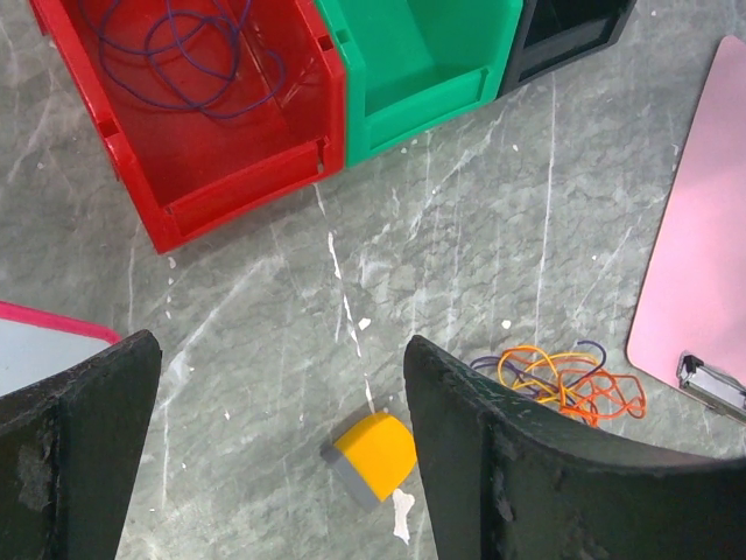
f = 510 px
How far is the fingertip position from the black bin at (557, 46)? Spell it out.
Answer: thirty-two centimetres
